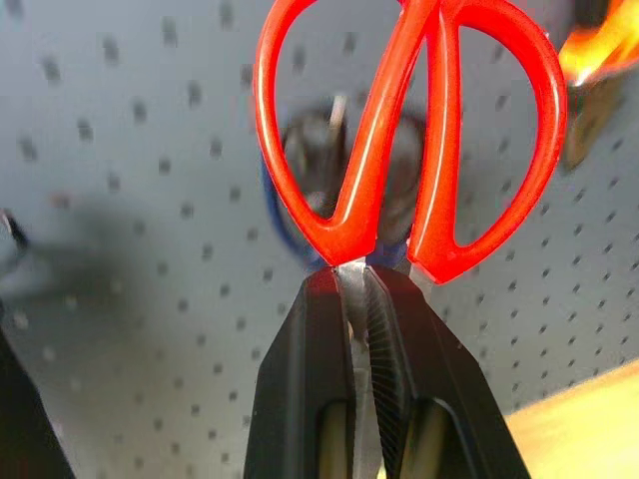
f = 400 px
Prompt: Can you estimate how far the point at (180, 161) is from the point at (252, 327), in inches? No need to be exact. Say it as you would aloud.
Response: four inches

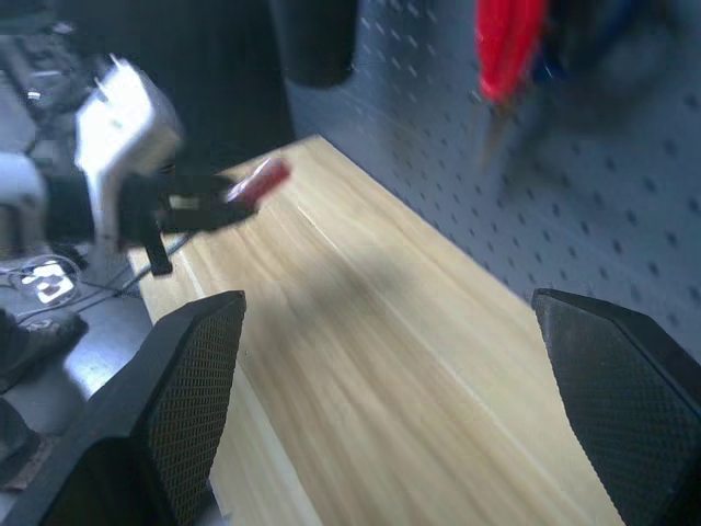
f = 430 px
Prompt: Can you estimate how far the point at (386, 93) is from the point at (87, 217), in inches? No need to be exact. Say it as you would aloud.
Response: twelve inches

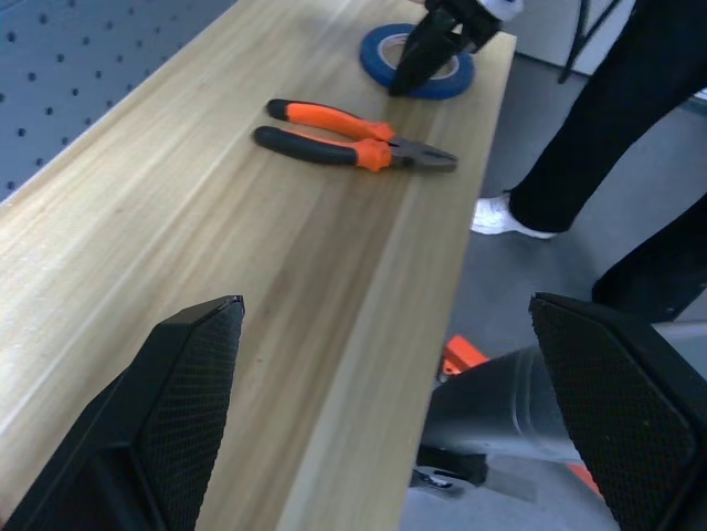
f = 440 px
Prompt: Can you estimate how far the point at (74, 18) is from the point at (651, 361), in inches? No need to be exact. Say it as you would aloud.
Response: thirteen inches

